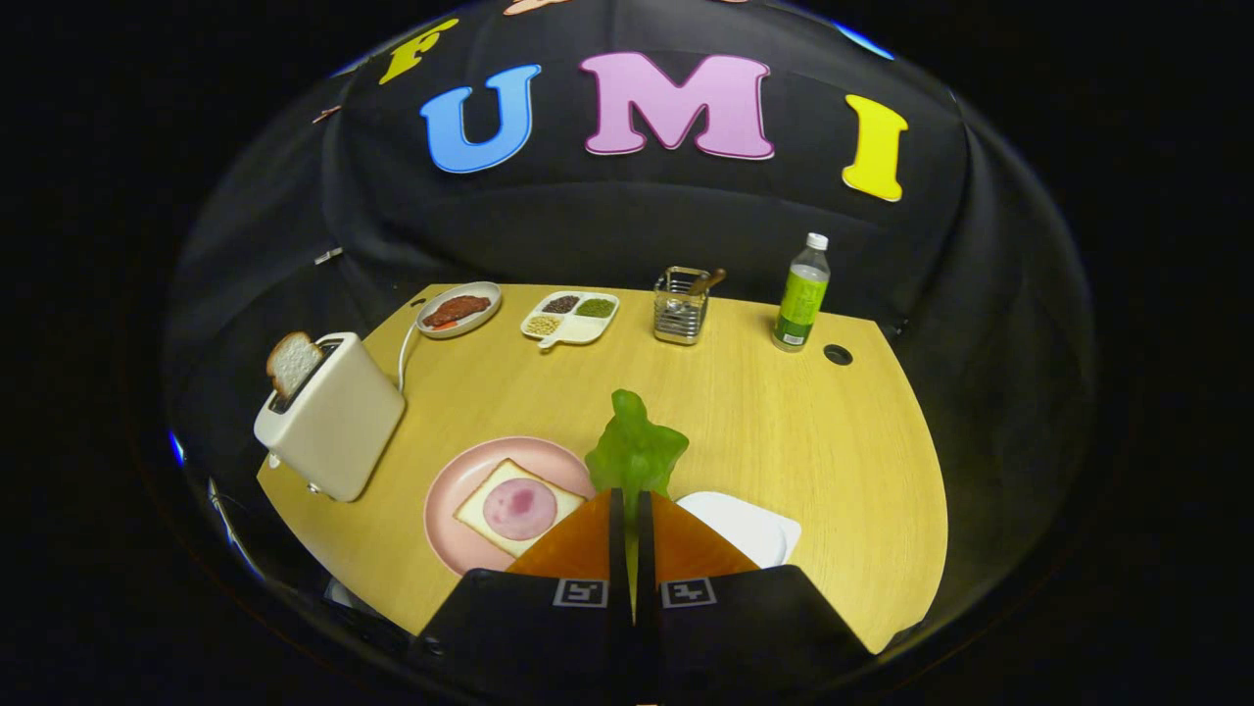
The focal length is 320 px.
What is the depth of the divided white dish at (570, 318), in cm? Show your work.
Actual size ~ 17.1 cm
Edge pixels: (521, 323), (615, 312)
Size in the image = sqrt((615 - 521)**2 + (323 - 312)**2) = 95 px
Distance = focal length * actual size / size in the image = 320 * 17.1 / 95 = 57.6 cm
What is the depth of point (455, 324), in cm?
57.9
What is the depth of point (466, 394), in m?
0.434
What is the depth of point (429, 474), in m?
0.323
